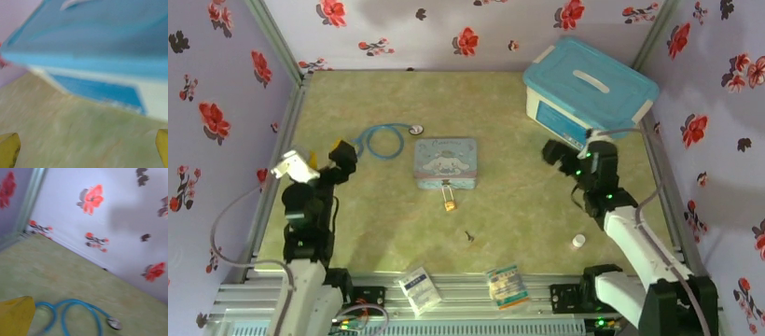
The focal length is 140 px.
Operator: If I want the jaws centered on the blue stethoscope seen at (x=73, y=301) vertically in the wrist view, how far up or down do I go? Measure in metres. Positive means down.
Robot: +0.231
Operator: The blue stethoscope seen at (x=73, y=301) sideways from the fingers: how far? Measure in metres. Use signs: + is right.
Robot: -0.081
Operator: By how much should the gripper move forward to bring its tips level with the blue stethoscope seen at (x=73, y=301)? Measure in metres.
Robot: 0.194
